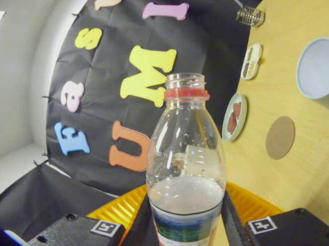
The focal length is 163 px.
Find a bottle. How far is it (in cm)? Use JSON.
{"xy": [186, 169], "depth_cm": 9.5}
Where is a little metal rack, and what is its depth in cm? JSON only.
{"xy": [249, 15], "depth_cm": 46.7}
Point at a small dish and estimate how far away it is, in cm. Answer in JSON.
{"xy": [234, 117], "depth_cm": 55.8}
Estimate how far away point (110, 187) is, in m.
1.008
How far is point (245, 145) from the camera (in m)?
0.453
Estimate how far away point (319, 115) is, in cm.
18.5
